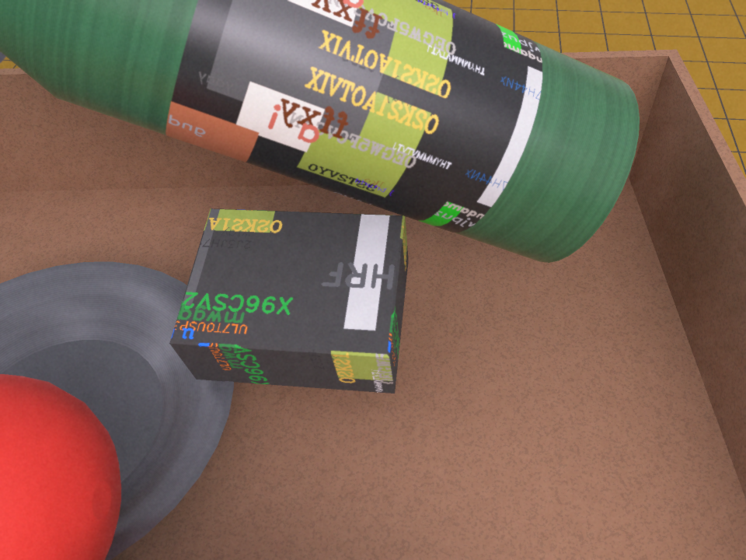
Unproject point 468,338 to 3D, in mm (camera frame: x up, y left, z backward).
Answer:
(-26, -42, -297)

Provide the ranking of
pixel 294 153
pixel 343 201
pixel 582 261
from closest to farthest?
1. pixel 294 153
2. pixel 582 261
3. pixel 343 201

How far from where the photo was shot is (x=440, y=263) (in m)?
0.33

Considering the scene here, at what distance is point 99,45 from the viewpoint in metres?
0.19

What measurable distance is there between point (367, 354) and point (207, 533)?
89mm

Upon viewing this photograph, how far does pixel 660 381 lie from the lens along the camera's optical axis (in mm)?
279

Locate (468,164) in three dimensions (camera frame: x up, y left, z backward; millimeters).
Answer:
(38, -31, -223)

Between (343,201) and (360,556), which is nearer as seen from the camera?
(360,556)

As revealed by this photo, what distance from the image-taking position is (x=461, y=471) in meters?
0.26

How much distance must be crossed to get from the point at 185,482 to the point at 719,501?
0.629 ft

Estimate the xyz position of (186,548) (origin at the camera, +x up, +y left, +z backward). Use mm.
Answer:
(-96, 66, -242)

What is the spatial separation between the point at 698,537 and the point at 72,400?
8.41 inches

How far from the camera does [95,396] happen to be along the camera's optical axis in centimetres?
28.0

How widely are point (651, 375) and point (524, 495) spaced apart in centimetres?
7.8

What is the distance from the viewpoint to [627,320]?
0.985 ft

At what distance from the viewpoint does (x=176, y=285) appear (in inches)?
11.69

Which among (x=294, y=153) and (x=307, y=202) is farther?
(x=307, y=202)

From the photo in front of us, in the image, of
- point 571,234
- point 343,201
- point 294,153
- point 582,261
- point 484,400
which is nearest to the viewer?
point 294,153

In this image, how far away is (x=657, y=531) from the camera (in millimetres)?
240

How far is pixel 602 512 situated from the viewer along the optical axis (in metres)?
0.24

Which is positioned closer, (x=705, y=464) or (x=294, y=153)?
(x=294, y=153)

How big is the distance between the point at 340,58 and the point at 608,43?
12.41 inches

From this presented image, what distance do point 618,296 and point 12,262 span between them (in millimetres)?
294
